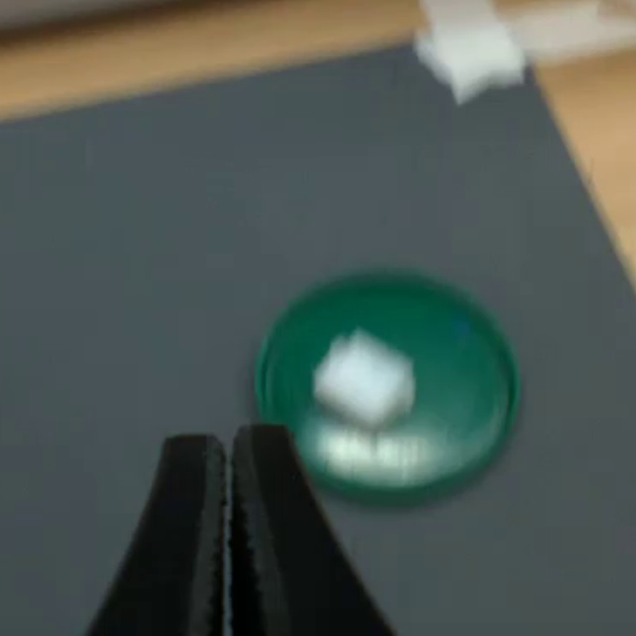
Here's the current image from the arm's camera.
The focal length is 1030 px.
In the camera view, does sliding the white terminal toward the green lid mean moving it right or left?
Right
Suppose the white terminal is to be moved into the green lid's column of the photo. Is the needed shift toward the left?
No
